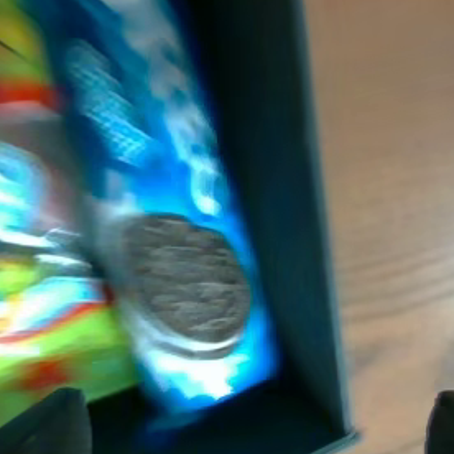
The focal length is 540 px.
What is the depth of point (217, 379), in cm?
16.1
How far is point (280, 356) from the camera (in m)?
0.174
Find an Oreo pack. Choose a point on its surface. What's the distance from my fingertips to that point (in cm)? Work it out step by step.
Where the fingertips would meet: at (248, 418), depth ≈ 9.5 cm
Oreo pack: at (168, 234), depth ≈ 15.1 cm
Forward = object depth - fingertip depth = 15.1 - 9.5 = 5.6 cm
Right of the fingertips ≈ -2.3 cm
Down from the fingertips ≈ -3.2 cm
Total distance = √(forward² + right² + down²) = √(5.6² + (-2.3)² + (-3.2)²) = 6.8 cm
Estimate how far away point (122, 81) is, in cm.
14.2
